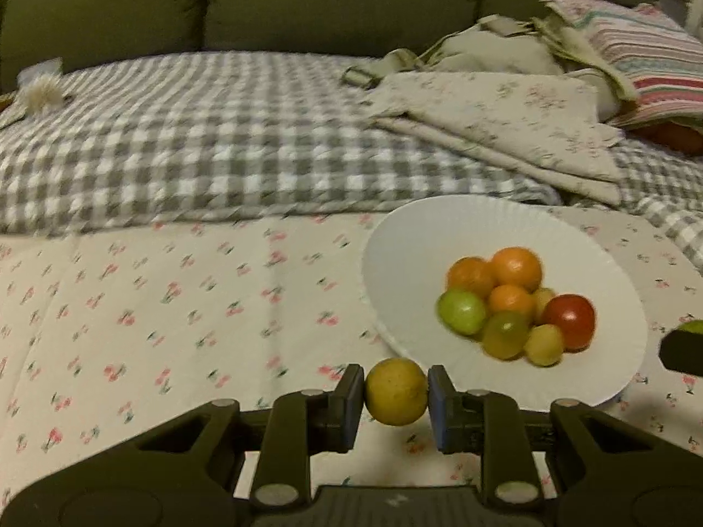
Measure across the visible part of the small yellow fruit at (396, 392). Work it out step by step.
True span ~ 2.5 cm
Opposite edges: (396, 358), (396, 425)
Span in pixels = 425 - 358 = 67 px
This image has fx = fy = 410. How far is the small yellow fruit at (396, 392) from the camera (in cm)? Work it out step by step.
Depth = focal length * true span / span in pixels = 410 * 2.5 / 67 = 15.3 cm
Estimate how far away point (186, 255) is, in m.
0.302
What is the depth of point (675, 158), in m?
0.534
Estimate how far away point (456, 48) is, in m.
0.625
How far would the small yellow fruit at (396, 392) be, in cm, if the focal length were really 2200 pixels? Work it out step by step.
Depth = focal length * true span / span in pixels = 2200 * 2.5 / 67 = 82.1 cm
